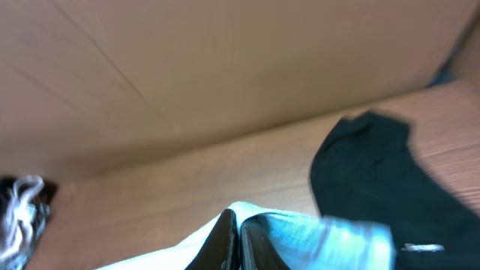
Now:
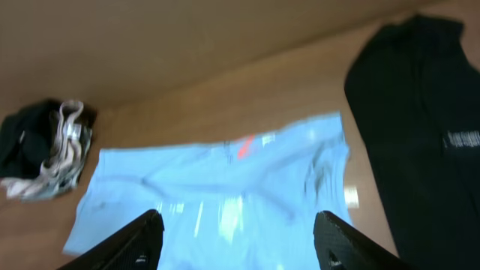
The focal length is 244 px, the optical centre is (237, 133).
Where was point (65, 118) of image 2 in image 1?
[19, 195]
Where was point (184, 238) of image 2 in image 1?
out of view
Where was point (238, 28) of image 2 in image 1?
[204, 119]
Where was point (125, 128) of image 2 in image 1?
[86, 207]
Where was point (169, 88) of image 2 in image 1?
[137, 165]
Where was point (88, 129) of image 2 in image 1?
[45, 206]
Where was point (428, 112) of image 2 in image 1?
[386, 214]
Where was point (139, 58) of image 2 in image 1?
[105, 141]
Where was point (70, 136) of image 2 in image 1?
[20, 218]
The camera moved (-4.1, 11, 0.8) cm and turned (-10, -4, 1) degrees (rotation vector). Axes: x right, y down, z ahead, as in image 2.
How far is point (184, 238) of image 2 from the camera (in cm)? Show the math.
Match in image 1: out of view, so can't triangulate
Estimated depth ≈ 54.7 cm
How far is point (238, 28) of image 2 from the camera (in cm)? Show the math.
Match in image 1: (204, 119)
Lens distortion: small
Corrected for the turn = (204, 119) rotated by (10, 4, -1) degrees = (220, 76)
Disparity in y = 76 − 28 = 48 px
Pixels from centre = 76 − 133 = -57 px
Depth = (focal length × move down − pixels from centre × move ahead) / disparity = (244 × 11 − (-57) × 0.8) / 48 = (2684 − (-45.6)) / 48 = 2729.6 / 48 = 56.9 cm
